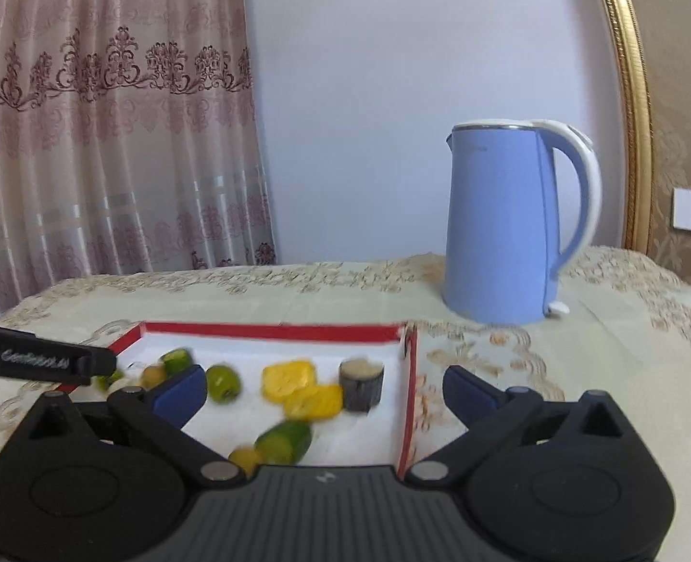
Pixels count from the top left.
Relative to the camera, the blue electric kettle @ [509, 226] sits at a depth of 36.0 cm.
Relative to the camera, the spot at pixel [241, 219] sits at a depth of 134.7 cm.
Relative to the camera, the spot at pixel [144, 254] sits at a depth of 99.4 cm.
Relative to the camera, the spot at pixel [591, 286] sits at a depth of 44.6 cm.
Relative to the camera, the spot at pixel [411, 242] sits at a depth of 117.4 cm.
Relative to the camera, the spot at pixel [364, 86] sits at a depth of 104.3 cm.
